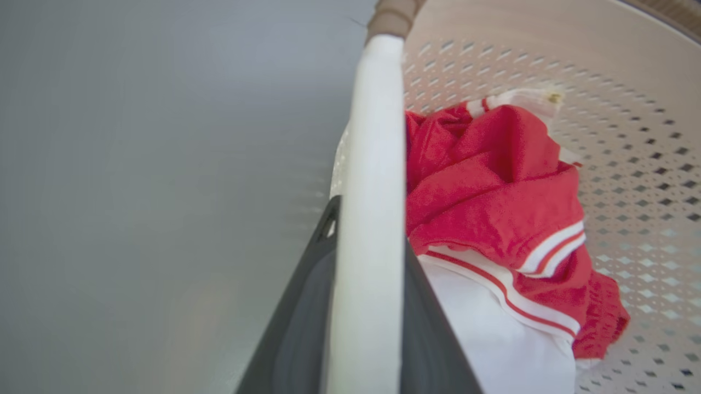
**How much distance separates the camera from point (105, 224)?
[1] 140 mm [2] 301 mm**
[1]

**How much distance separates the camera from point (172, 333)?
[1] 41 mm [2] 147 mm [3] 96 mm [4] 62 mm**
[2]

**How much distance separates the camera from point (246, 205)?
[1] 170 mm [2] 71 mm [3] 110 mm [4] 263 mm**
[1]

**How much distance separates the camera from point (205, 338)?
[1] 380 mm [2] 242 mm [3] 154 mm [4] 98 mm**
[3]

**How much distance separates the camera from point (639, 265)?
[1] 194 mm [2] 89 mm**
[1]

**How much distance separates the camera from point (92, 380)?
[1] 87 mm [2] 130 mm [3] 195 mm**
[2]

